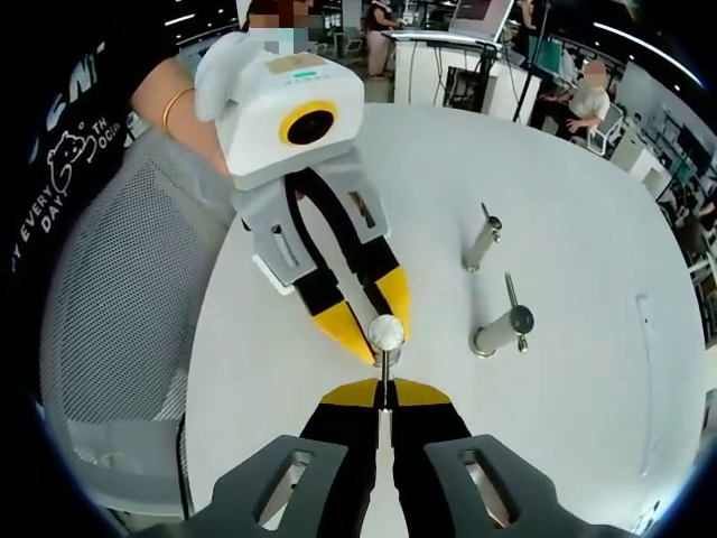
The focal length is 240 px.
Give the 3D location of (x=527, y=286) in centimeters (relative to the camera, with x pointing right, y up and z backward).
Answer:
(15.5, -1.2, -20.5)

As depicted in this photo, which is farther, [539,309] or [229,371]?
[539,309]

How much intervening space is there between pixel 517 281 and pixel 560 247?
10.2 centimetres

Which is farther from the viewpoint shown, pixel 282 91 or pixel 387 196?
pixel 387 196

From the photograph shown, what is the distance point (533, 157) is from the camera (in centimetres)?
32.7

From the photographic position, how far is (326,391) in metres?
0.17

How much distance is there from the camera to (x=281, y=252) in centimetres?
12.4

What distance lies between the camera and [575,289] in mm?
201

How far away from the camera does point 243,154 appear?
85mm

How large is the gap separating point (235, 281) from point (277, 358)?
0.09 m

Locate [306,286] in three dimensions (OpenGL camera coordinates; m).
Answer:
(-0.037, -0.007, -0.127)

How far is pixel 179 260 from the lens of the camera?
0.21 m

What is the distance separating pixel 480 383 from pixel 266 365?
0.577ft

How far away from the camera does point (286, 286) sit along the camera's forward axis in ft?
0.41

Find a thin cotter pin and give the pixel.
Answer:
[384,374]

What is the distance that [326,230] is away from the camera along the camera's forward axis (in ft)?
0.78

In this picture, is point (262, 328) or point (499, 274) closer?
point (262, 328)

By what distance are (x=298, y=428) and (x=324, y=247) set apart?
166mm
